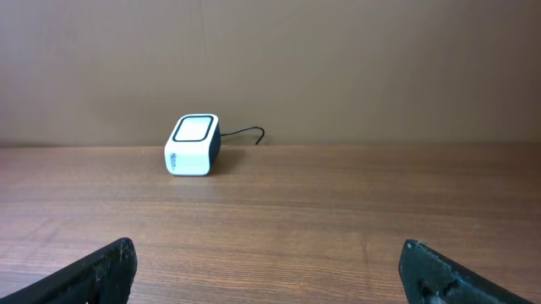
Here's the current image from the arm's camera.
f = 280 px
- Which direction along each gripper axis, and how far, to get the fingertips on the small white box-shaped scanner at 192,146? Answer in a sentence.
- Go 14.4 centimeters to the left, 13.4 centimeters down and 39.6 centimeters forward.
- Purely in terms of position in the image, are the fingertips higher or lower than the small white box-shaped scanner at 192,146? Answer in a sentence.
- In the image, the fingertips appear lower than the small white box-shaped scanner at 192,146.
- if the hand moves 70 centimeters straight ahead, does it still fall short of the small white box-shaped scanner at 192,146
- No.
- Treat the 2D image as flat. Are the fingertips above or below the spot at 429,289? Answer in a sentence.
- In the 2D image, the fingertips are above the spot at 429,289.
